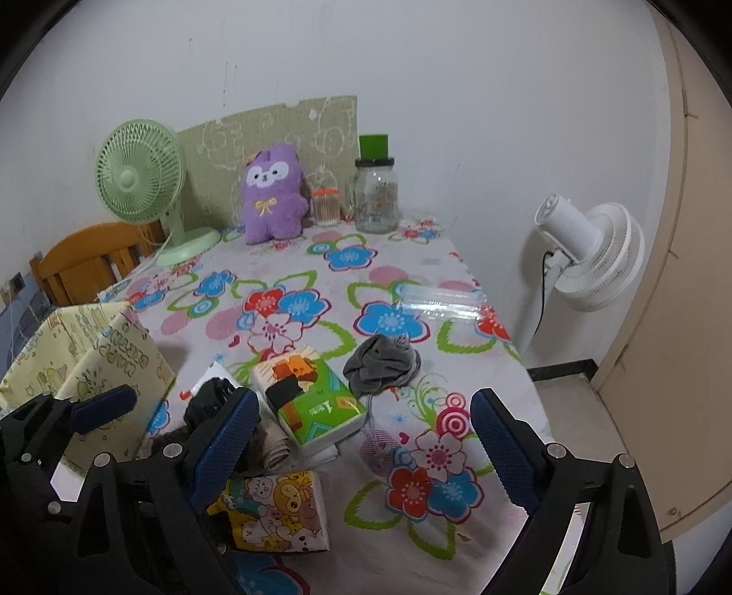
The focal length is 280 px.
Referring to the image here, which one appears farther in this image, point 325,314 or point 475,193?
point 475,193

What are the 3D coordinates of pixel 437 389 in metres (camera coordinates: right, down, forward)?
(0.062, 0.064, 0.226)

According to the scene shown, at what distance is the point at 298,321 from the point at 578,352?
120.7cm

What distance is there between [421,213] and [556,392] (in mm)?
999

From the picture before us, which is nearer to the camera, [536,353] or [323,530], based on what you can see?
[323,530]

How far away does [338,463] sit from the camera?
0.584ft

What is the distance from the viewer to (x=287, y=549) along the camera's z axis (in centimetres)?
11.1

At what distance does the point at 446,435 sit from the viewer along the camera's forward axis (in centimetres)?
19.1

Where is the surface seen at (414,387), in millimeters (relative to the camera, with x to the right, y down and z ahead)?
(43, 63, 230)

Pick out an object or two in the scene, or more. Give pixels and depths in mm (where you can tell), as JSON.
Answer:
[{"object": "wooden chair", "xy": [87, 266]}, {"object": "green desk fan", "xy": [137, 179], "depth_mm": 337}, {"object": "flowered tablecloth", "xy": [320, 256], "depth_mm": 445}]

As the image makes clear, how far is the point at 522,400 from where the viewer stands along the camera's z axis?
8.15 inches

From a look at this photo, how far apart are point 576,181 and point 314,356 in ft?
2.624

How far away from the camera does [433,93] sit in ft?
1.496

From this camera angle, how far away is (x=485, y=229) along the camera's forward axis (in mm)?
647

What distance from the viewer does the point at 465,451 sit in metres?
0.177

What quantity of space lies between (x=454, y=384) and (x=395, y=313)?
0.112 meters

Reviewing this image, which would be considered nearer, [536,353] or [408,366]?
[408,366]

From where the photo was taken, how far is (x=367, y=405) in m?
0.217
